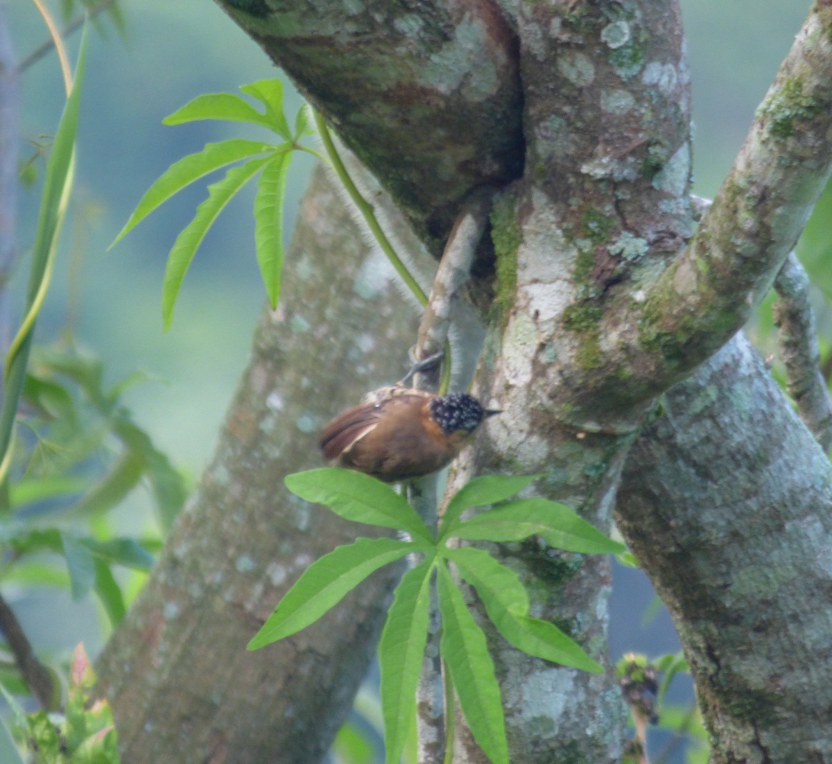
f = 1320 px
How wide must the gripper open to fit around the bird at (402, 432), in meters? roughly 0.041 meters
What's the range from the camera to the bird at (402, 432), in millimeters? roughly 564 millimeters
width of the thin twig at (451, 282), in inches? roughly 0.5 inches
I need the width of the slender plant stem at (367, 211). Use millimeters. roughly 6 millimeters
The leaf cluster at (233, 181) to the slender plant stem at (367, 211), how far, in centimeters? roughly 6.7 centimeters
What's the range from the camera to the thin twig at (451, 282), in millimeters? roughly 589 millimeters
